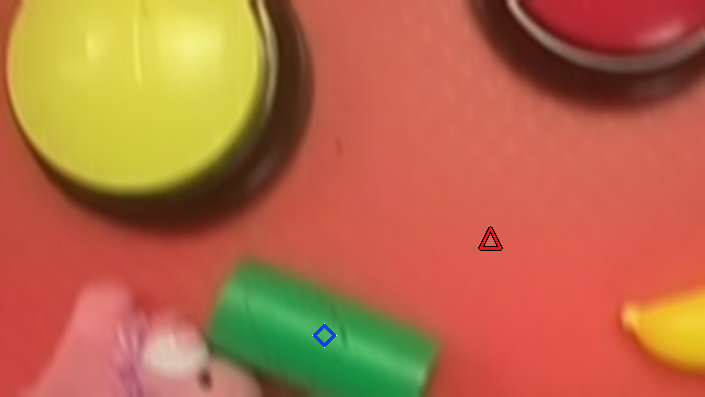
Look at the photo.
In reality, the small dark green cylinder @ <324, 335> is 1 in wide.
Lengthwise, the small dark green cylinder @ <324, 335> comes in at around 2 in.
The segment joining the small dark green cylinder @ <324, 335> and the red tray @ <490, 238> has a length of 2 in.
